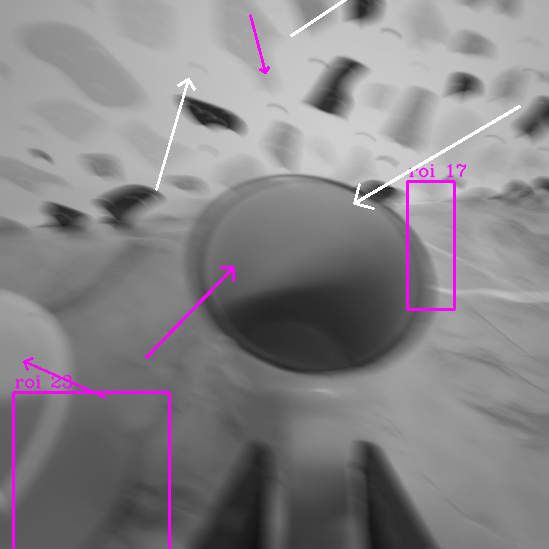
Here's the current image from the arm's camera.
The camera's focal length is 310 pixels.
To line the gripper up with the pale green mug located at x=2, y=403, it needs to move six inches to the left.
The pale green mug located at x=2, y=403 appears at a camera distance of five inches.
